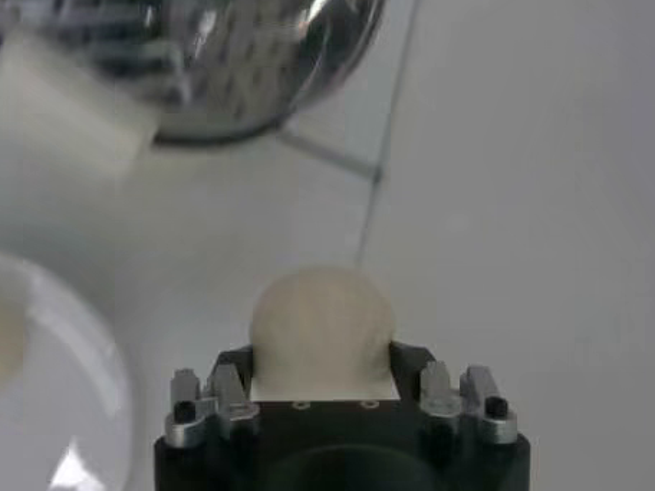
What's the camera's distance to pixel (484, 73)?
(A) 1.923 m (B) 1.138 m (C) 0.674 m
C
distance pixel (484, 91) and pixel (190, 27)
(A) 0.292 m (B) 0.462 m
B
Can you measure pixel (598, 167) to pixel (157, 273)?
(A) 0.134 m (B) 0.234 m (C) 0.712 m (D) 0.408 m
C
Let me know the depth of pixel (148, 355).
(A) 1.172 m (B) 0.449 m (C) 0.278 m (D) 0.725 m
B
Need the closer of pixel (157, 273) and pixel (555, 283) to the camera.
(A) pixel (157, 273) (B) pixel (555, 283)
A
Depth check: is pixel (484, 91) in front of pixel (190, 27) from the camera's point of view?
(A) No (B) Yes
A
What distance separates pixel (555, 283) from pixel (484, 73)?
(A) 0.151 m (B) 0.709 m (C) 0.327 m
C
